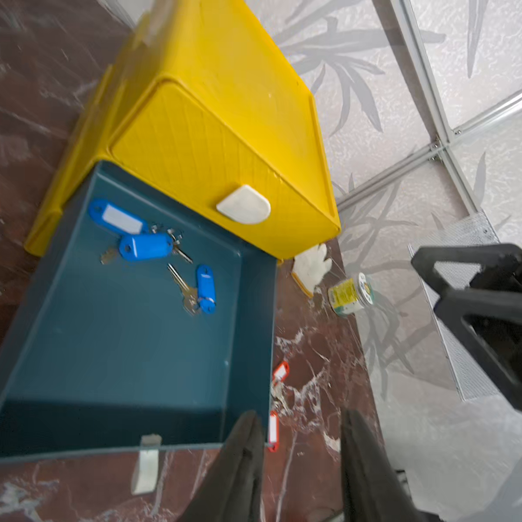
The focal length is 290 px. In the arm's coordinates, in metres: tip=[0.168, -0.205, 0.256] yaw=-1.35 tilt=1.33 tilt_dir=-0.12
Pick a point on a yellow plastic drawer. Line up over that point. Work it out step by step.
Yellow plastic drawer: at (199, 115)
Going straight down, the gripper lands at: (20, 478)
Error right in the image ≈ -0.054 m, ignoring height (the point only appears right of the landing spot because of the viewpoint)
Error up in the image ≈ 0.152 m
Image right, in the arm's axes = (cos(yaw), sin(yaw)) = (cos(-1.35), sin(-1.35)) = (0.219, -0.976)
Image up, in the arm's axes = (-sin(yaw), cos(yaw)) = (0.976, 0.219)
Move = error right × image right + error up × image up = -0.054 × (0.219, -0.976) + 0.152 × (0.976, 0.219) = (0.137, 0.086) m
Target = tip + move = (0.168, -0.205) + (0.137, 0.086) = (0.305, -0.119) m
Distance to move = √(0.137² + 0.086²) = 0.162 m
Lined up before the move (within 0.02 m)? 0.162 ≥ 0.02, so no
